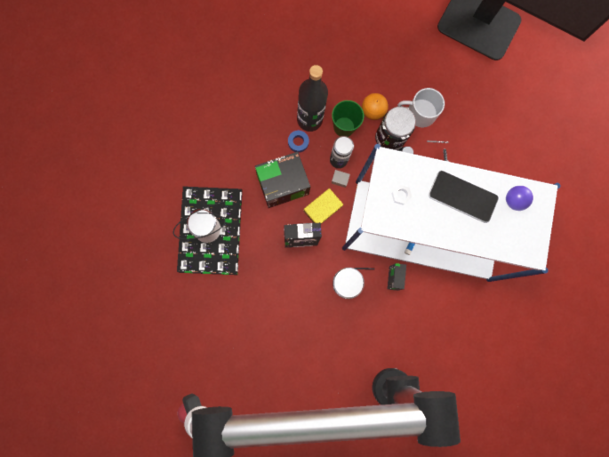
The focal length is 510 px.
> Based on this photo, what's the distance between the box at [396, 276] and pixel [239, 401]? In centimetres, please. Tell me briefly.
54 centimetres or so.
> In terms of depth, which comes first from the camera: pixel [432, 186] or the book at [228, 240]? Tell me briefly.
Looks like pixel [432, 186].
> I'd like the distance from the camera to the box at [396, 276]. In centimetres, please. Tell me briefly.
136 centimetres.
